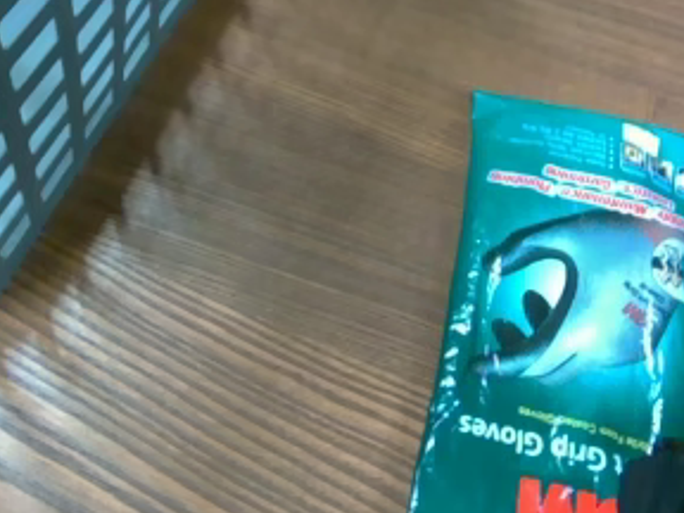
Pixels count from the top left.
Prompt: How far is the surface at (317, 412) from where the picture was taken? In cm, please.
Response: Approximately 36.1 cm.

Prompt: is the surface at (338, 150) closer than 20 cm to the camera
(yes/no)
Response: No.

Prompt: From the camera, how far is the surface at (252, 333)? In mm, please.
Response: I'd estimate 370 mm.

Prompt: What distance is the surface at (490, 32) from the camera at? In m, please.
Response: The surface at (490, 32) sits about 0.463 m away.

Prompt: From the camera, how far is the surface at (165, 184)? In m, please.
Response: Approximately 0.394 m.

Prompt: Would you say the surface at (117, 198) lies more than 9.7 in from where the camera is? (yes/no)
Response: Yes.

